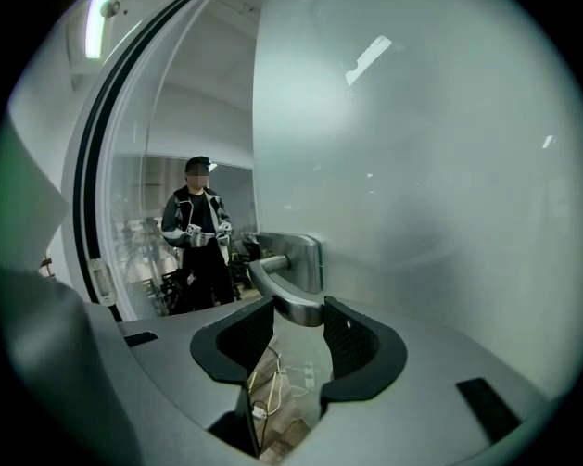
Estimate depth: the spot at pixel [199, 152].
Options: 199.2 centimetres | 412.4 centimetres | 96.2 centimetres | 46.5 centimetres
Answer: 199.2 centimetres
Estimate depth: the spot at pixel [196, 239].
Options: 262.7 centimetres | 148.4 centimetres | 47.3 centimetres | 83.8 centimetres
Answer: 83.8 centimetres
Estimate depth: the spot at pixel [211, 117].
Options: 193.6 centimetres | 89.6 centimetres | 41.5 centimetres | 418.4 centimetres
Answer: 193.6 centimetres
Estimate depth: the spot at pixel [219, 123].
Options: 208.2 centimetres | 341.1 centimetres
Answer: 208.2 centimetres
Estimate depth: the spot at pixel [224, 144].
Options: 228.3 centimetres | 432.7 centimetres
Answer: 228.3 centimetres
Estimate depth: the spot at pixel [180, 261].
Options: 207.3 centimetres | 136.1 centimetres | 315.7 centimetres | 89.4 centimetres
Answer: 89.4 centimetres
